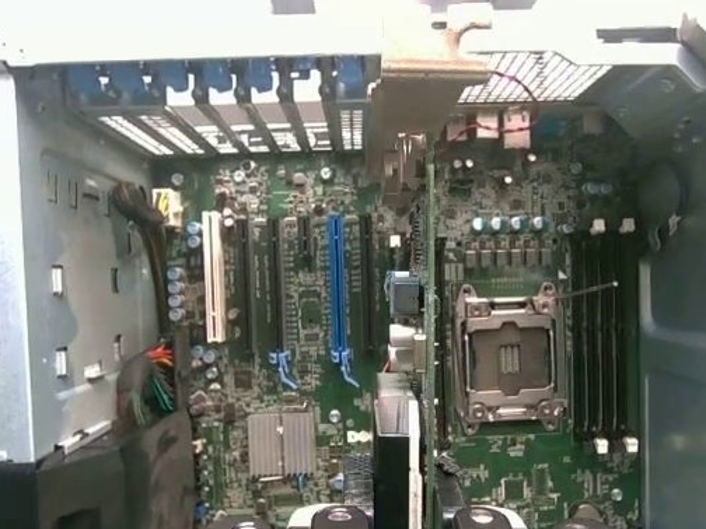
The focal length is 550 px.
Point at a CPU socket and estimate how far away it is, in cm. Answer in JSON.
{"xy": [507, 340], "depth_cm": 37.7}
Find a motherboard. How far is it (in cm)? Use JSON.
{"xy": [301, 280], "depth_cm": 37.5}
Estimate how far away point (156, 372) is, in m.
0.34
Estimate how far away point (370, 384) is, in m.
0.38
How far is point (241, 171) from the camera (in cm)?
37.3
